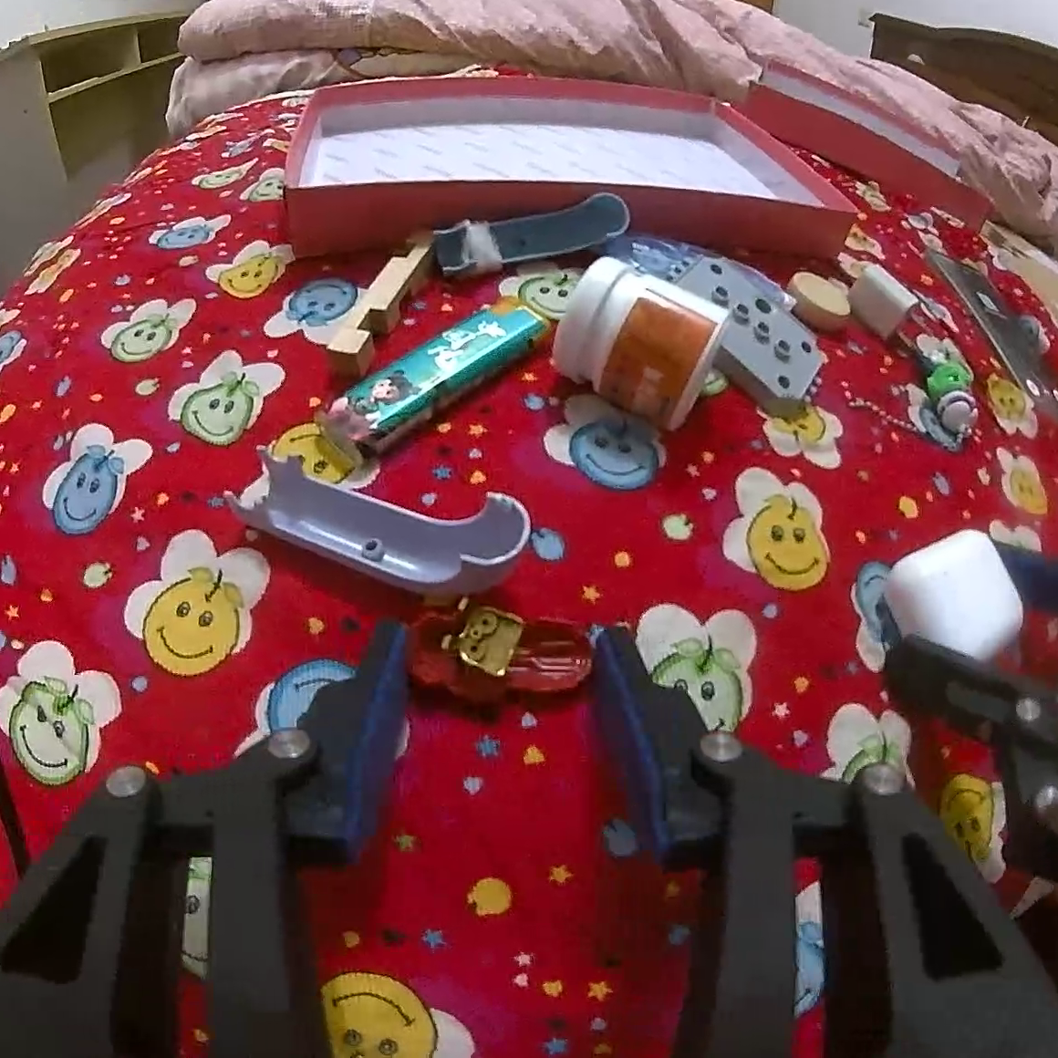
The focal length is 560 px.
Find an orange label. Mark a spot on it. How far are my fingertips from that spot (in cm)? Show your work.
Where the fingertips would meet: pixel (497, 641), depth ≈ 13.1 cm
Orange label: pixel (660, 339), depth ≈ 14.2 cm
Ahead = object depth - fingertip depth = 14.2 - 13.1 = 1.1 cm
Right of the fingertips ≈ 4.4 cm
Down from the fingertips ≈ -7.7 cm
Distance = √(ahead² + right² + down²) = √(1.1² + 4.4² + (-7.7)²) = 8.9 cm
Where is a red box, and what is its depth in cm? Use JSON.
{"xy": [397, 158], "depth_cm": 26.7}
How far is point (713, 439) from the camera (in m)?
0.165
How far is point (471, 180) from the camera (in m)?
0.188
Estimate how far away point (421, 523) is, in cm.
13.5
